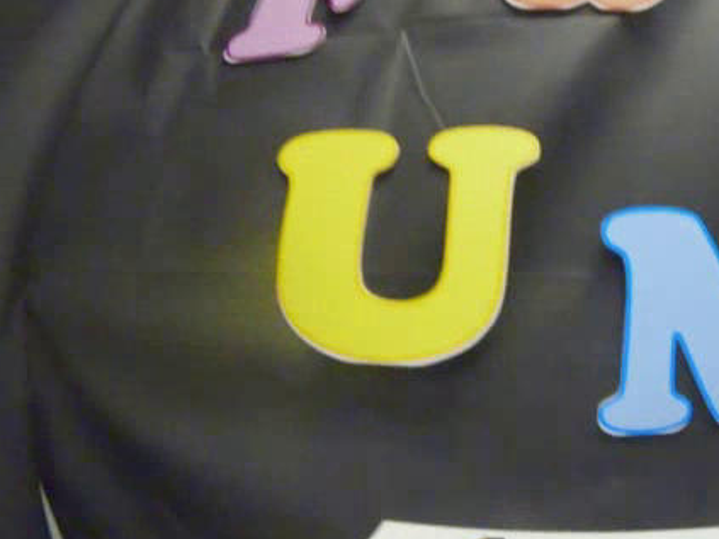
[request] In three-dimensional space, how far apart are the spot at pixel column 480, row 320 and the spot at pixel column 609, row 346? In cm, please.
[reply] About 16.1cm.
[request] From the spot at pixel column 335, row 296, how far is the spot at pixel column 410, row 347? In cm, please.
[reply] They're about 11.8cm apart.
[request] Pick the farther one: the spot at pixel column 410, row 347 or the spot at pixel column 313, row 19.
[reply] the spot at pixel column 313, row 19
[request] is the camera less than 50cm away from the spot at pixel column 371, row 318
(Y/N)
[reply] N
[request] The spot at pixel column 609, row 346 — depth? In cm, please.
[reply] About 58.8cm from the camera.
